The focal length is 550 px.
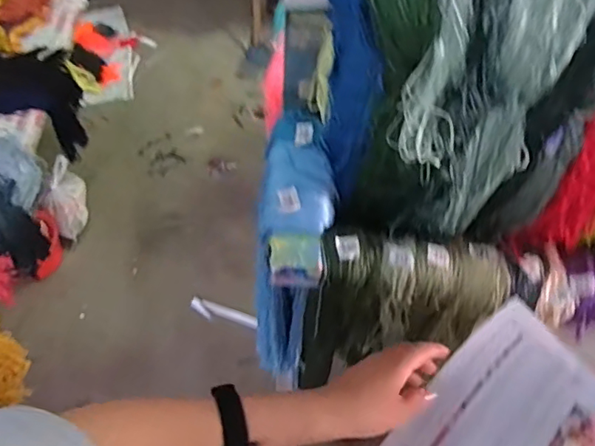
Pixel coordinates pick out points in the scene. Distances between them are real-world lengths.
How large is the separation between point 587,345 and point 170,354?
115.2 cm

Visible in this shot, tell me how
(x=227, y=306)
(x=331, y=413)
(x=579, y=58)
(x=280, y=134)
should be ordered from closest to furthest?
(x=579, y=58) → (x=331, y=413) → (x=280, y=134) → (x=227, y=306)

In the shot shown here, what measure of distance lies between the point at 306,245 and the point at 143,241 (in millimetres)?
1165

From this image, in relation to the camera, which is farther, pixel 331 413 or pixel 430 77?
pixel 331 413

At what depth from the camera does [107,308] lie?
1560 mm

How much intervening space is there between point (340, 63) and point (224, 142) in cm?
131.0

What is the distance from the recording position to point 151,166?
5.932 feet

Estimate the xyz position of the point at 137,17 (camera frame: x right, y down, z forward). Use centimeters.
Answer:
(-60.8, -79.3, 208.0)

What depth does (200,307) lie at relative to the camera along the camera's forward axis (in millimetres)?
1591

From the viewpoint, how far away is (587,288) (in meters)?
0.596

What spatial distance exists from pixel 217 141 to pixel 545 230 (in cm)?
136.4

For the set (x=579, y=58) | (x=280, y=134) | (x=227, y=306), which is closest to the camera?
(x=579, y=58)

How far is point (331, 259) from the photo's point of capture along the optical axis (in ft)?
1.874

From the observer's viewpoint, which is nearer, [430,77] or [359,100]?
[430,77]

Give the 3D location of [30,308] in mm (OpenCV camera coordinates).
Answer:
(-707, 222, 1504)

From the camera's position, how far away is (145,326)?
5.111 feet

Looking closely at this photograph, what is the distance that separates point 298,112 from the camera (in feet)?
2.082

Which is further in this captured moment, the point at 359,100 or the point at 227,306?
the point at 227,306

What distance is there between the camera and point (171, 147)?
1.852 m

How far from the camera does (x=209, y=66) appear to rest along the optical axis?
1961 millimetres

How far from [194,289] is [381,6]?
1300 mm

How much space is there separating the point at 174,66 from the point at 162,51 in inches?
3.57

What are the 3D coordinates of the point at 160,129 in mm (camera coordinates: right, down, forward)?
(-466, -324, 1875)
